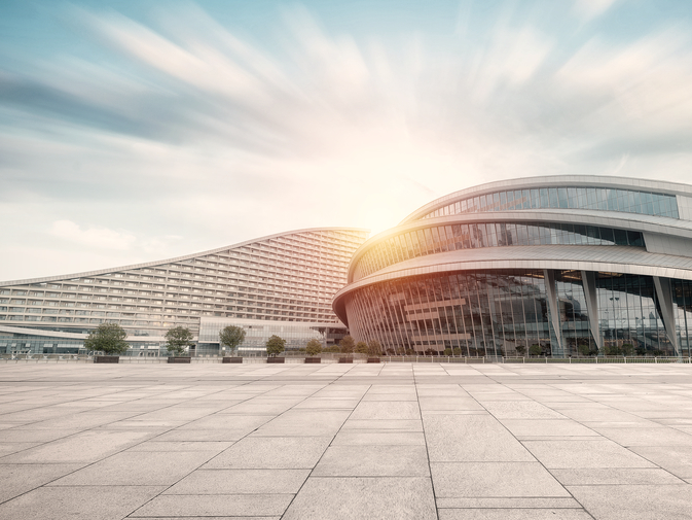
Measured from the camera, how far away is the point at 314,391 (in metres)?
17.0

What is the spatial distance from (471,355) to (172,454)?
4624 cm

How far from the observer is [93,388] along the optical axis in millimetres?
19142

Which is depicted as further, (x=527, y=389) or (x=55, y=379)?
(x=55, y=379)

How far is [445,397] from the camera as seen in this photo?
1425cm

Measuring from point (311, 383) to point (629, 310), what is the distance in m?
40.0

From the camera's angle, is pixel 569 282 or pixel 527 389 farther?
pixel 569 282

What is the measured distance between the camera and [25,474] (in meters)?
7.09

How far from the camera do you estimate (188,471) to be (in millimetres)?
6956

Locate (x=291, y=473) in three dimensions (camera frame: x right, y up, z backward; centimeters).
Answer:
(-76, -323, -661)

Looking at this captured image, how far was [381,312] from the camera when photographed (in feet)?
207

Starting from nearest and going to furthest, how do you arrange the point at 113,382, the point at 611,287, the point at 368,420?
the point at 368,420 → the point at 113,382 → the point at 611,287

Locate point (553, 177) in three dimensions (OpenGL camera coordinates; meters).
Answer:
(27.71, 10.88, -52.40)

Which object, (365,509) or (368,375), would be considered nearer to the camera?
(365,509)

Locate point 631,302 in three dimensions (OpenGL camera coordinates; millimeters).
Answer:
(32074, -4755, -42725)

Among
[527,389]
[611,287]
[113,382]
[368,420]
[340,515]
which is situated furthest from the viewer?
[611,287]

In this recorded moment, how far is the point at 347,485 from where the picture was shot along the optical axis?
5923 millimetres

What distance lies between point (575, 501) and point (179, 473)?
18.5 feet

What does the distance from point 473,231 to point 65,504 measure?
171ft

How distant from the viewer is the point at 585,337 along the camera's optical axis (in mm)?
43506

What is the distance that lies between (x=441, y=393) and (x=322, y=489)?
34.5 feet

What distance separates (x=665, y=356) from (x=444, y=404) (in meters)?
40.2

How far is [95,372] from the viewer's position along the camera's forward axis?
96.4 ft
